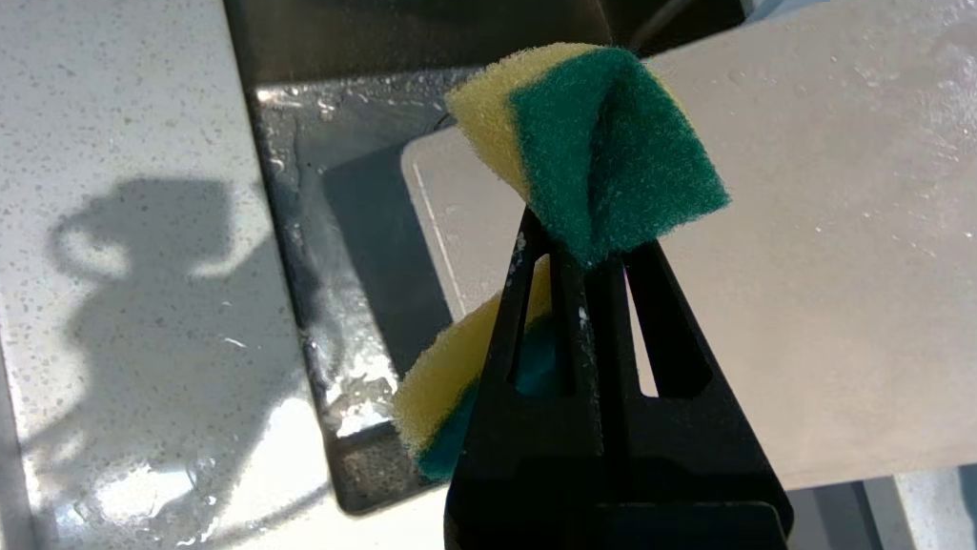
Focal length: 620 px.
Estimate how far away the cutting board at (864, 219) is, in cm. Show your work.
Real span ≈ 19.9 cm
Edge pixels: (819, 5), (917, 467)
Apparent span = sqrt((917 - 819)^2 + (467 - 5)^2) = 472 px
Distance from the camera = focal length * real span / apparent span = 620 * 19.9 / 472 = 26.1 cm
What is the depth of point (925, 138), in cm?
24.5
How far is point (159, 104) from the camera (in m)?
0.413
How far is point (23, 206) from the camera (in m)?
0.371
